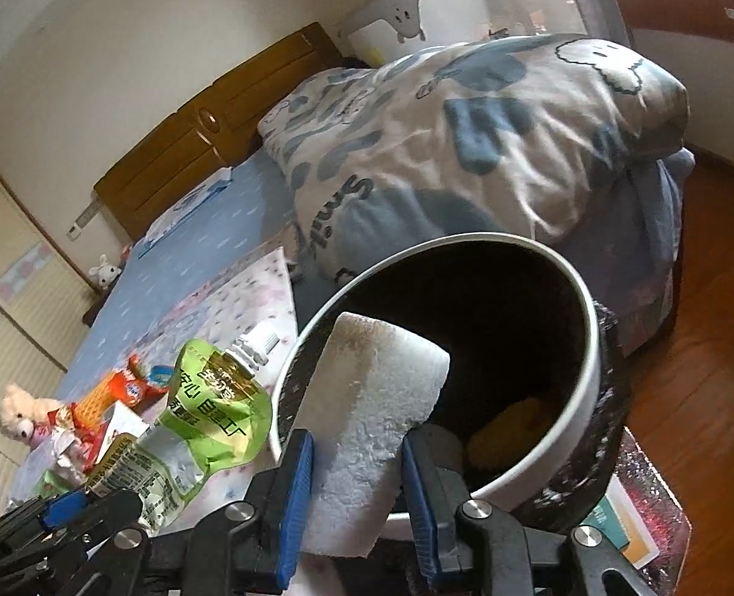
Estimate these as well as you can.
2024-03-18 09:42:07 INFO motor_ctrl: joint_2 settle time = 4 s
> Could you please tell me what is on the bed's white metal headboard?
The headboard is brown wood, not white metal.
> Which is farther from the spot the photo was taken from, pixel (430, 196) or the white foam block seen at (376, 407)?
Pixel (430, 196)
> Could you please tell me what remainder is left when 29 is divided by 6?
Dividing 29 by 6 leaves a remainder of 5.
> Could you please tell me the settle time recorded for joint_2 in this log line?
The recorded settle time for joint_2 is 4 s.
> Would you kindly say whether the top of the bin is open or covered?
It is open.
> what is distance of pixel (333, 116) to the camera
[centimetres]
113.8 cm
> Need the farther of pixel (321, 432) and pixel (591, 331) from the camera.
Pixel (591, 331)
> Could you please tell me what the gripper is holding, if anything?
The gripper is holding a white, rough-surfaced block that looks like foam.
